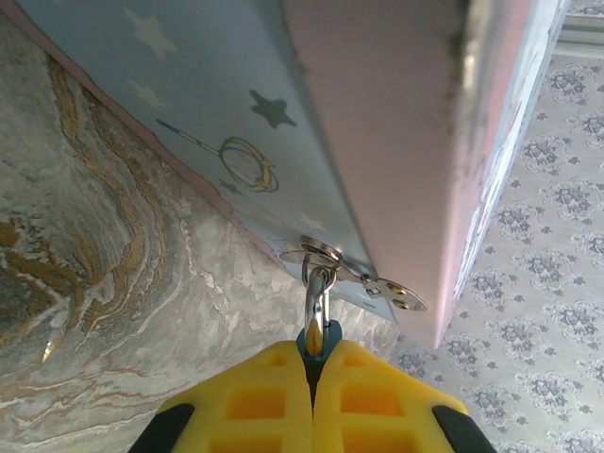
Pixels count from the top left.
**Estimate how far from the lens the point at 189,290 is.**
approx. 130 mm

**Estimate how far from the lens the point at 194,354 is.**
approx. 147 mm

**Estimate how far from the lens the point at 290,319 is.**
approx. 219 mm

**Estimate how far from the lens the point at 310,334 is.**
approx. 89 mm

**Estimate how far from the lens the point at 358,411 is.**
approx. 72 mm

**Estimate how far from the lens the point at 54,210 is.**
approx. 81 mm

